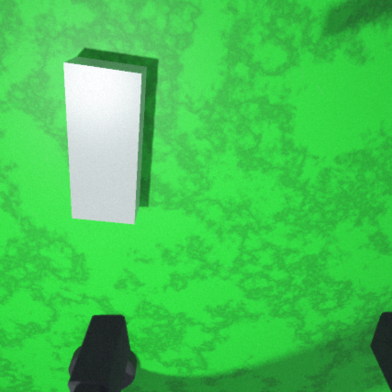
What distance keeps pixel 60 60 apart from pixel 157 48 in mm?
85

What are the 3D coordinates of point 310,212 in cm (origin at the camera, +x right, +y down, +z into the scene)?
(12.7, 1.8, 38.6)

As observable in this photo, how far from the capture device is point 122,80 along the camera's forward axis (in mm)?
287

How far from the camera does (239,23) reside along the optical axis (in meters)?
0.30

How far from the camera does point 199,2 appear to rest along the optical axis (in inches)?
11.43

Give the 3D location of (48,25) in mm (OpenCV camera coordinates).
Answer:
(-121, -139, 300)

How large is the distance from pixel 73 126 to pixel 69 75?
1.64 inches

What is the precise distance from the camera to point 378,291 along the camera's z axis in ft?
1.45

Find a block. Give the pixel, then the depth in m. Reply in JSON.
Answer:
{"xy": [105, 138], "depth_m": 0.310}

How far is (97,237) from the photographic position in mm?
401

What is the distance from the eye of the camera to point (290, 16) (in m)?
0.29

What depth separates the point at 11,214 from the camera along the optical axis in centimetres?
38.7

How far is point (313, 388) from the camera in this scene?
1.775 ft

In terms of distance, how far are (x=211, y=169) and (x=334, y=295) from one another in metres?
0.24

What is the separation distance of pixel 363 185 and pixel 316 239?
3.14 inches
